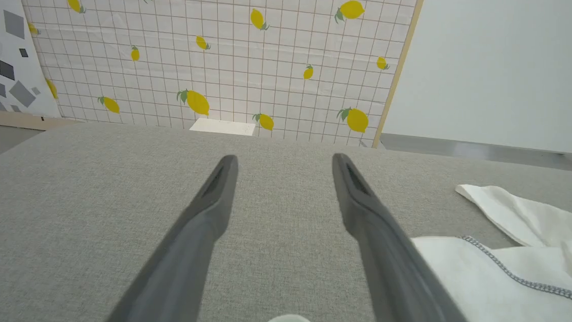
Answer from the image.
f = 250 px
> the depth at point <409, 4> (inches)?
28.3
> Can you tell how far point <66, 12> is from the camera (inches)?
28.6
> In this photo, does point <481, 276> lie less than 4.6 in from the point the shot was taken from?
No
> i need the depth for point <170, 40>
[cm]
78.2
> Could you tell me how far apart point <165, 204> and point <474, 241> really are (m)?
0.316
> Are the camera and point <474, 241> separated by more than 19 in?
No
